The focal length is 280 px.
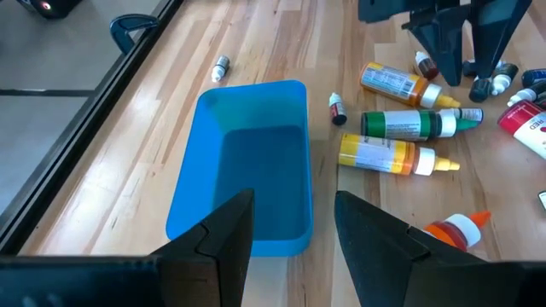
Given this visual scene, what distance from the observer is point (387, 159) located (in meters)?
0.28

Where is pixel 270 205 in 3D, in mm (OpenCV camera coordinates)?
(-4, 54, 302)

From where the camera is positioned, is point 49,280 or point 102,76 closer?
point 49,280

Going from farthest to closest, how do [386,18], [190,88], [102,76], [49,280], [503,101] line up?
[102,76] > [190,88] > [503,101] > [386,18] > [49,280]

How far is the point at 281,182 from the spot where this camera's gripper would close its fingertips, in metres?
0.21

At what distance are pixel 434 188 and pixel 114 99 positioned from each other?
47.8cm

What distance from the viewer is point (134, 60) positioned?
49.3cm

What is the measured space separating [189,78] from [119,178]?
0.643 ft

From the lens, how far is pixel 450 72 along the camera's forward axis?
26.7 cm

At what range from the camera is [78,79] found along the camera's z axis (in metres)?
2.08

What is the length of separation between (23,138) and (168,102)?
2.02m

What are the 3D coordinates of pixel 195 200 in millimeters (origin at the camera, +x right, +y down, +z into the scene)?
(-81, 46, 285)

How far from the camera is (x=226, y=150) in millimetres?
354

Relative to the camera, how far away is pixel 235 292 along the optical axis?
2.95 inches

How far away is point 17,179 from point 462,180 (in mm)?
2141

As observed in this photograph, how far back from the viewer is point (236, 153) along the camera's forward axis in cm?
34.8

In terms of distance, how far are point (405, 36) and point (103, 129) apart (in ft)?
1.60

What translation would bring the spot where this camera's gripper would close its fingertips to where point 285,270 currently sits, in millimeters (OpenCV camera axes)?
(0, 91, 154)

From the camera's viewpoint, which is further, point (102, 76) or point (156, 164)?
point (102, 76)

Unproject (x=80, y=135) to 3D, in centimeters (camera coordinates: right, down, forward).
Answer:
(-28.2, -3.0, 39.7)

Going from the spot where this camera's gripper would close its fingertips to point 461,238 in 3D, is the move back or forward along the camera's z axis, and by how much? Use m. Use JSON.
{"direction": "forward", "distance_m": 0.116}

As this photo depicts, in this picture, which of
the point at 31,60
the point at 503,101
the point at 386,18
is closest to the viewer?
the point at 386,18

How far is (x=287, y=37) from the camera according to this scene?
1.570ft

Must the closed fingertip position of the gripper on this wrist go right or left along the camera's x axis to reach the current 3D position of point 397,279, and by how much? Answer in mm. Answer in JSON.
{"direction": "right", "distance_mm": 19}

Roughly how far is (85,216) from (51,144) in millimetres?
1816

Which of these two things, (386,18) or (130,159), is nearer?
(386,18)

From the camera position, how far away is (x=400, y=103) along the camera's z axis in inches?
13.91
